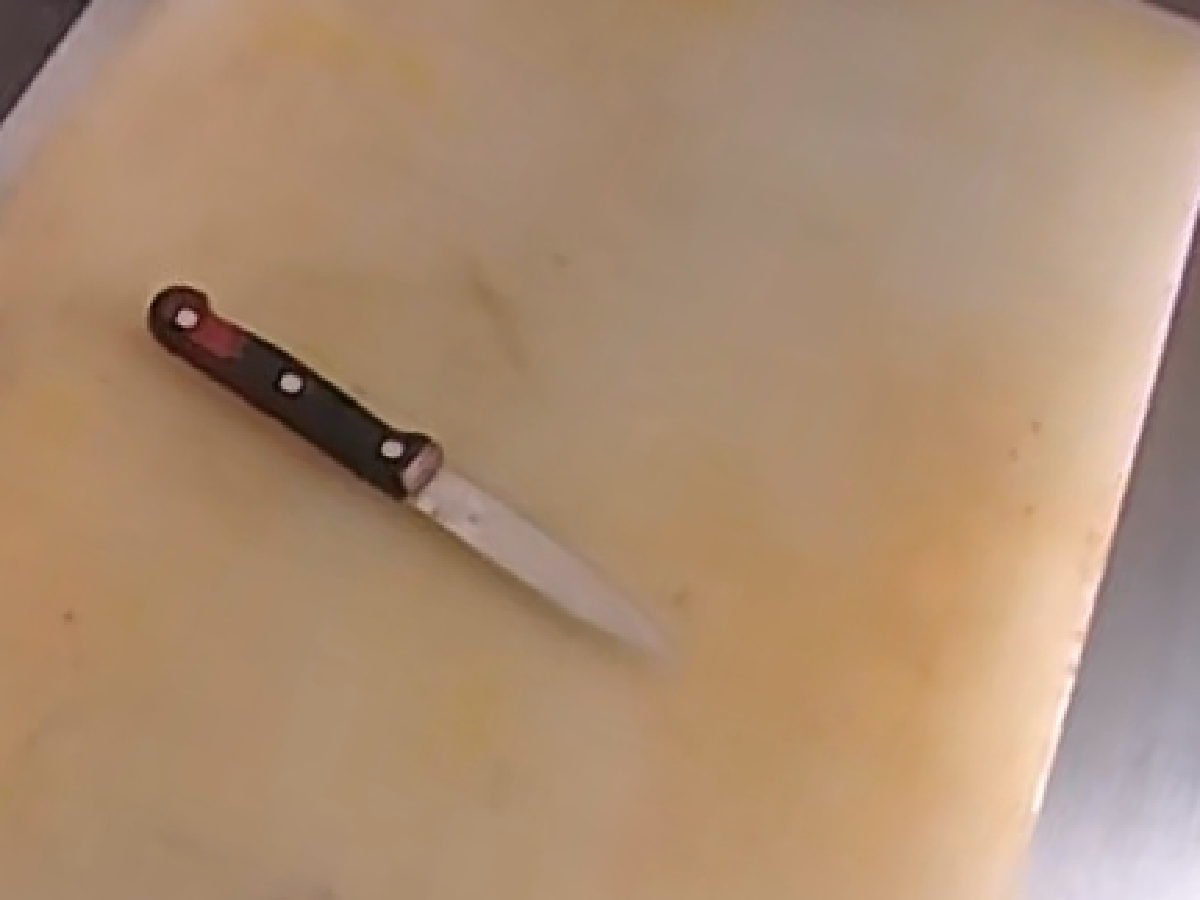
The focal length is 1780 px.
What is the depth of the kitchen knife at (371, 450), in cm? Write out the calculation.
Edges: (152, 296), (658, 639)
Actual size across the view ≈ 16.8 cm
Size in the image = √((658 - 152)² + (639 - 296)²) = 611 px
Distance = focal length × actual size / size in the image = 1780 × 16.8 / 611 = 48.9 cm
